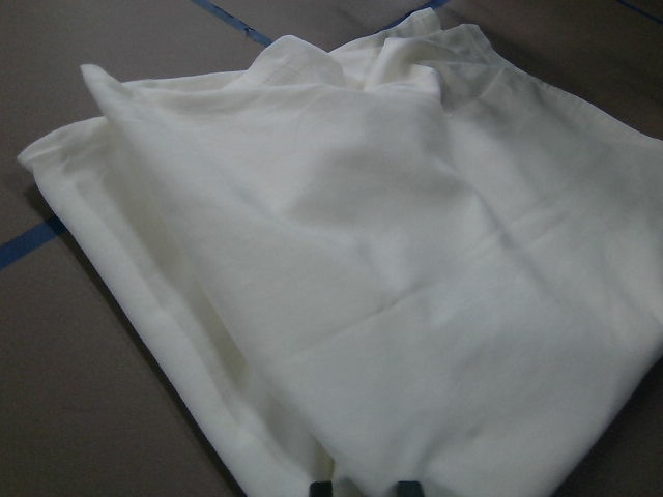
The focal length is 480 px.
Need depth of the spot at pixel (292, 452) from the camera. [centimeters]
17.1 cm
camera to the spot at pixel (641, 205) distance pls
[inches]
11.8 in
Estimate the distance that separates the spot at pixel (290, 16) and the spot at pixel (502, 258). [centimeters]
23.9 cm
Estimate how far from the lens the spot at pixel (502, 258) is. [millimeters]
234 mm
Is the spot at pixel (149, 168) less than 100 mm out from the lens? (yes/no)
no
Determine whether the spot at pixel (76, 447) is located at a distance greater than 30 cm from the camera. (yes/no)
no
